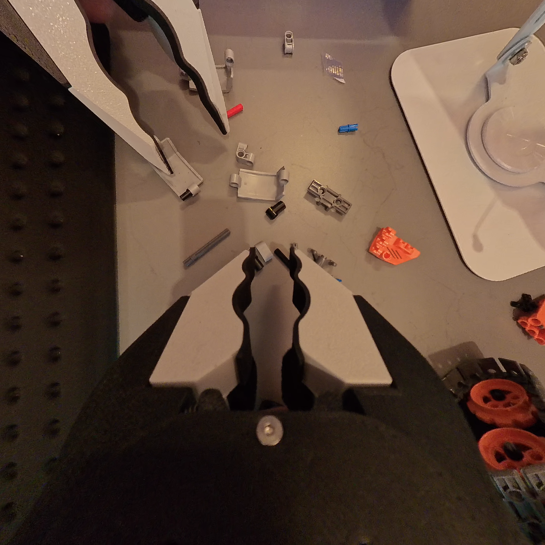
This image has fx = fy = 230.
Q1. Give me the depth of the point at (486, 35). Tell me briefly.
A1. Close to 223 mm.

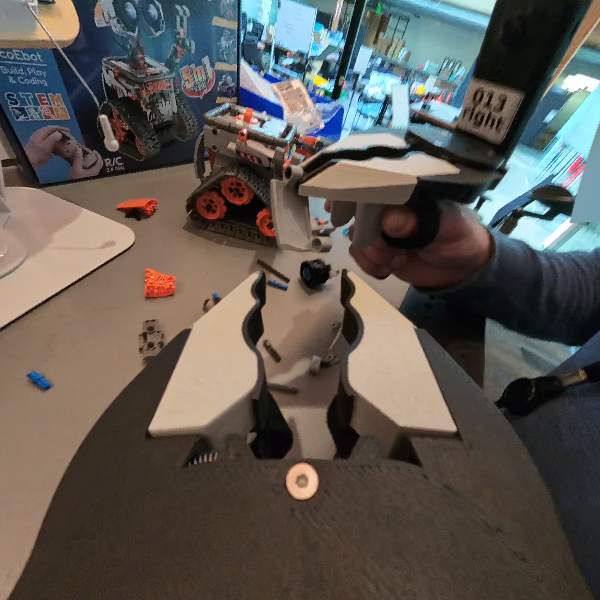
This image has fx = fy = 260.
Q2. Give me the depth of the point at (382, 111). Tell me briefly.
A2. Close to 4336 mm.

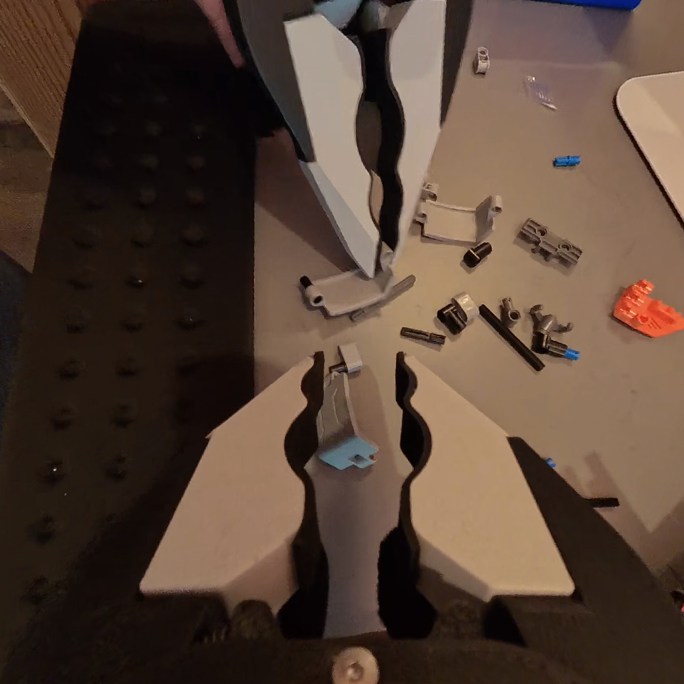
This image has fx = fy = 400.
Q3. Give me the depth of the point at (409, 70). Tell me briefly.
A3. Close to 170 mm.

